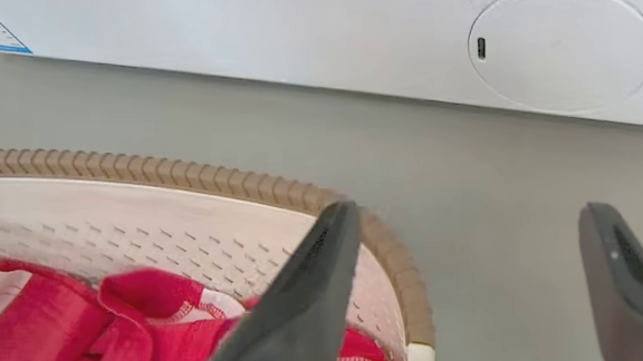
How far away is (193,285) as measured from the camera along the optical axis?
1.030 ft

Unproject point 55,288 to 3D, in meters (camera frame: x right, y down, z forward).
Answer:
(-0.128, 0.053, 0.310)

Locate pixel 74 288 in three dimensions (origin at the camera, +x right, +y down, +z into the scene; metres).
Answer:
(-0.120, 0.054, 0.310)

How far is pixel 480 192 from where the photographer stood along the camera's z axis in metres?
0.308

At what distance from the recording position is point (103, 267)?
315 mm

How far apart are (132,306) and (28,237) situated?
0.189 feet

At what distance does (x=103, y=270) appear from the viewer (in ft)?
1.036

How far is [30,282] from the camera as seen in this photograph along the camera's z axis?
0.310 meters

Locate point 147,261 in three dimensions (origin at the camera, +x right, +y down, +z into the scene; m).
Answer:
(-0.085, 0.041, 0.307)

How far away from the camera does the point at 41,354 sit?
298mm

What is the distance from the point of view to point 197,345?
0.974 ft

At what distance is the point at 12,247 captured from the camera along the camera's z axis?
0.297 metres

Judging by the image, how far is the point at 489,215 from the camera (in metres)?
0.301
